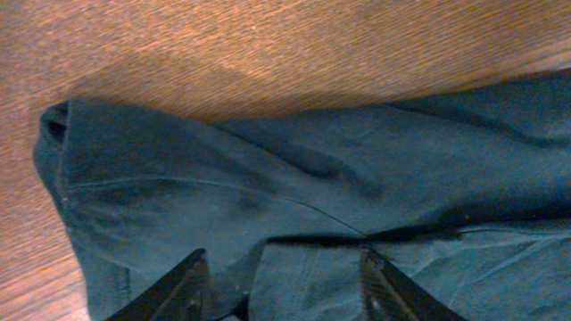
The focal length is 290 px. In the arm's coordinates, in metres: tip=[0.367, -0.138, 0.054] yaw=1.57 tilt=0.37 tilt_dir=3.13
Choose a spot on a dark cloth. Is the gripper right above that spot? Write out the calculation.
Dark cloth: at (426, 177)
Going straight down, the gripper lands at: (283, 229)
Error right in the image: about 0.069 m
Error up in the image: about 0.022 m
Image right, in the arm's axes = (cos(yaw), sin(yaw)) = (cos(1.57), sin(1.57)) = (0.001, 1.000)
Image up, in the arm's axes = (-sin(yaw), cos(yaw)) = (-1.000, 0.001)
Move = error right * image right + error up * image up = 0.069 * (0.001, 1.000) + 0.022 * (-1.000, 0.001) = (-0.022, 0.069) m
Target = tip + move = (0.367, -0.138) + (-0.022, 0.069) = (0.345, -0.069) m
Distance to move = sqrt((-0.022)^2 + 0.069^2) = 0.072 m
Lined up (within 0.02 m)? 0.072 >= 0.02, so no
